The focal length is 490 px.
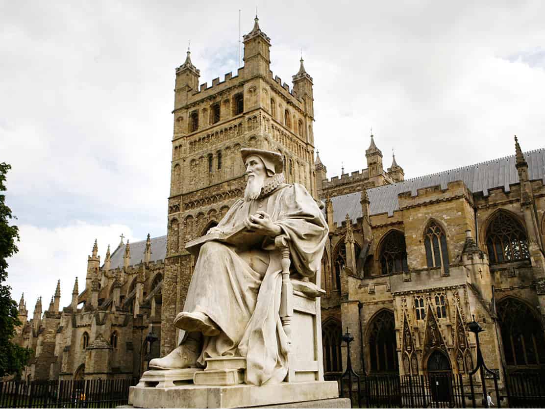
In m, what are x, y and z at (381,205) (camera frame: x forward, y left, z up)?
(31.29, -7.03, -0.05)

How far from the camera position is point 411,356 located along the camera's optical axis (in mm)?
17744

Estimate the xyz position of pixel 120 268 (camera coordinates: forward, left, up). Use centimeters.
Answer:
(4379, 1368, -570)

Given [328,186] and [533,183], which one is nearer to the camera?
[533,183]

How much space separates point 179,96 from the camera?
35051 mm

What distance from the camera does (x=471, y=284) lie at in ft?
59.1

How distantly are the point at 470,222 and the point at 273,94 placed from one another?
50.9ft

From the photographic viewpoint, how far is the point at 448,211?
22.3 m

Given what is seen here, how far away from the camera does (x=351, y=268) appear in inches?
920

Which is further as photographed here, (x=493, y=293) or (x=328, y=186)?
(x=328, y=186)

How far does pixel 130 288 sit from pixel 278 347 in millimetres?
39697

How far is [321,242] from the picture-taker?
451cm

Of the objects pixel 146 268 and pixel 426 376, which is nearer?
pixel 426 376

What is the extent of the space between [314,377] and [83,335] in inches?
1368

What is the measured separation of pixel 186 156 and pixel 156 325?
1156 centimetres

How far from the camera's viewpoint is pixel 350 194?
3505 centimetres

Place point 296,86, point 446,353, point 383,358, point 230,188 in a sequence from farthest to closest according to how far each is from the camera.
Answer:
point 296,86 → point 230,188 → point 383,358 → point 446,353

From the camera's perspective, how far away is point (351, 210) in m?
32.6

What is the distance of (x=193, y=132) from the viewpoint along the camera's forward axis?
3348 cm

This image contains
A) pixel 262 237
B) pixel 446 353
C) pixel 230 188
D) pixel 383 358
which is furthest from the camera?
pixel 230 188

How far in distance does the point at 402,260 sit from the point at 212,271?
23.3 m

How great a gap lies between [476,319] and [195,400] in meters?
16.2

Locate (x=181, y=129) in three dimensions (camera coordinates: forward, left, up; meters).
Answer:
(34.05, 6.36, 5.23)
